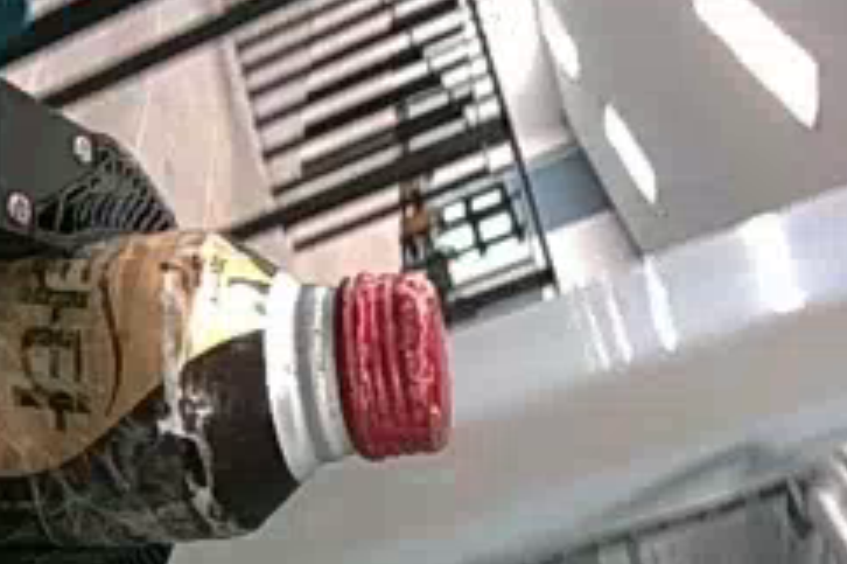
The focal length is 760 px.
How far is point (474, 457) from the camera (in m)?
0.24
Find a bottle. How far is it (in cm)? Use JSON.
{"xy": [99, 397], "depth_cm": 12.9}
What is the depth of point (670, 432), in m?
0.25
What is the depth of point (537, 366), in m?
0.23
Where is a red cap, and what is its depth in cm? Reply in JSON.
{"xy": [390, 334], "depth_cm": 12.7}
